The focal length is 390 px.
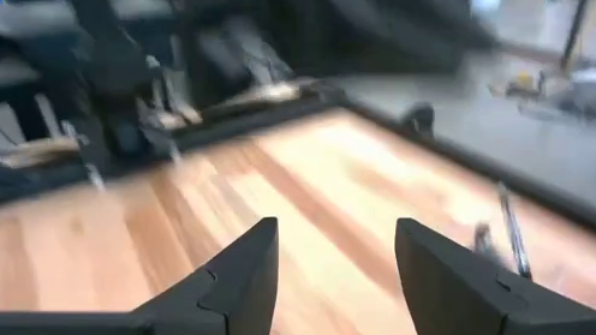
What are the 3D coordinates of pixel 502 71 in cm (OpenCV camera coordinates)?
(180.4, -84.7, 340.5)

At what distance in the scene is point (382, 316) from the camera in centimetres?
32.2

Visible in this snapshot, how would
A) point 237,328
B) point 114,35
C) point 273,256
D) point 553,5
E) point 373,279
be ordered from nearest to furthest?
point 237,328
point 273,256
point 373,279
point 114,35
point 553,5

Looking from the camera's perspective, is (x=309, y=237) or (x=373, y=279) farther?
(x=309, y=237)

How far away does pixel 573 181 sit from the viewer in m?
1.95

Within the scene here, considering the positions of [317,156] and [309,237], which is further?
[317,156]

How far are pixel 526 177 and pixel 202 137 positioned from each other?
440mm

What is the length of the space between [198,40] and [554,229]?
16.02 inches

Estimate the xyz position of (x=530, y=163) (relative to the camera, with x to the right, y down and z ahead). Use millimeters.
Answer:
(1263, -20, 2103)

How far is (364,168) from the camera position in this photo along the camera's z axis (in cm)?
52.6

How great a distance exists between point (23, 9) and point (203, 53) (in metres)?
1.09

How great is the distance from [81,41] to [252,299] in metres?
0.49

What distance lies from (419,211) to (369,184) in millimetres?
77

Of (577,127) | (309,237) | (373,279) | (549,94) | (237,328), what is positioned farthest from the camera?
(549,94)

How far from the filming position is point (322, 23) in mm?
162

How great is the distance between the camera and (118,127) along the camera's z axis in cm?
52.1

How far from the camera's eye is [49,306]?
0.34 meters

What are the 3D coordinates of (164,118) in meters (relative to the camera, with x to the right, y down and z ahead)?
(-0.219, -0.081, 0.640)

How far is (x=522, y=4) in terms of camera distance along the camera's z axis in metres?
4.43

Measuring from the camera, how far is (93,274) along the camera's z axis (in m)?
0.38

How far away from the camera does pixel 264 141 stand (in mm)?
609

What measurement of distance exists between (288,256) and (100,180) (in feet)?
0.95
